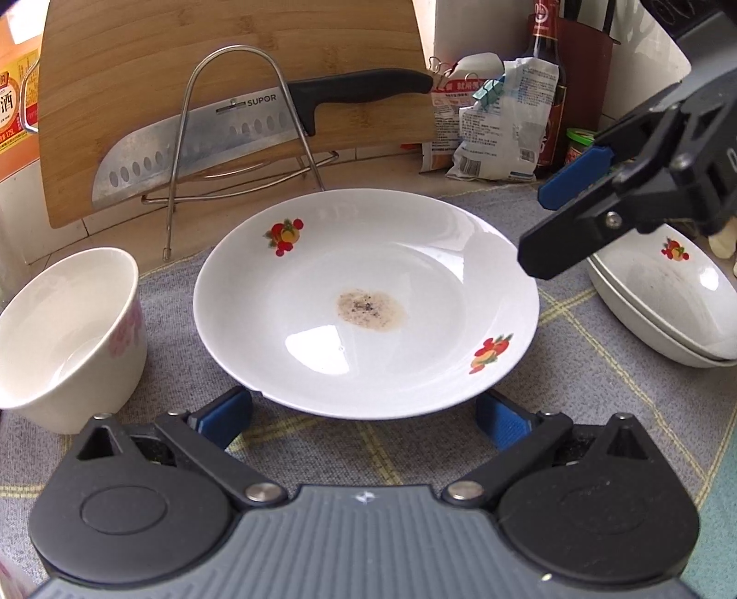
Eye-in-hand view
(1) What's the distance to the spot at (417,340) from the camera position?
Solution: Approx. 17.0 cm
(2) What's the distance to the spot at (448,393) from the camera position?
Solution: Approx. 12.8 cm
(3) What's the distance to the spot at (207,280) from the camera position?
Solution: Approx. 16.7 cm
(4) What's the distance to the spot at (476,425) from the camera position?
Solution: Approx. 14.1 cm
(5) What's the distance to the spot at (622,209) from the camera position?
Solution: Approx. 7.5 cm
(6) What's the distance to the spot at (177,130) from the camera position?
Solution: Approx. 19.5 cm
